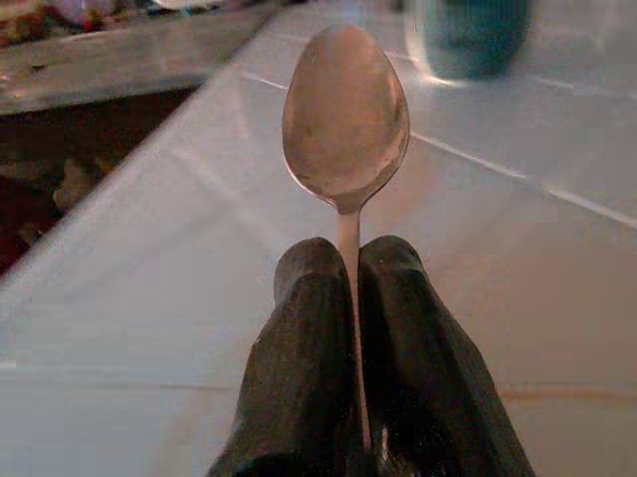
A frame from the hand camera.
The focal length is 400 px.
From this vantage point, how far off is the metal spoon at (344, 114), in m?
roughly 0.124m
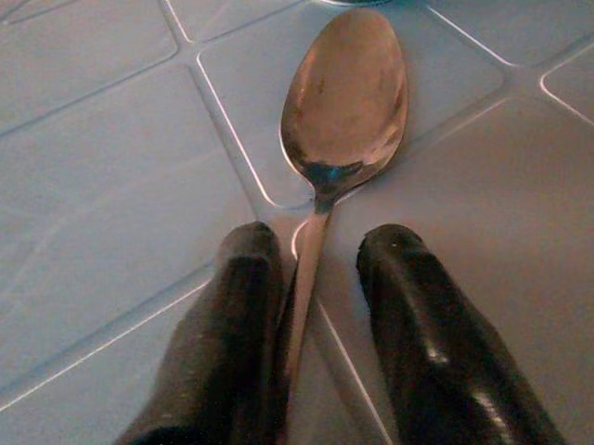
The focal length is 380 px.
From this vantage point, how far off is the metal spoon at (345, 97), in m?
roughly 0.128m
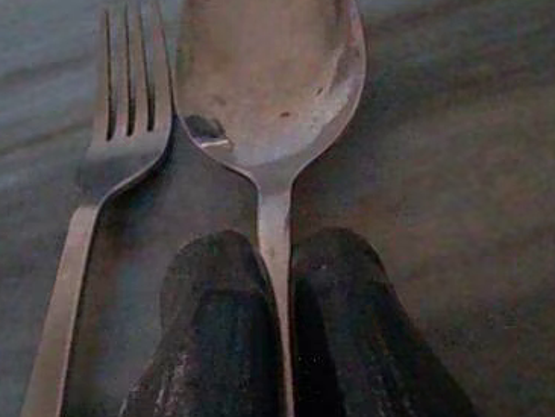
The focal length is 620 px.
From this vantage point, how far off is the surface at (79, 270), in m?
roughly 0.115m
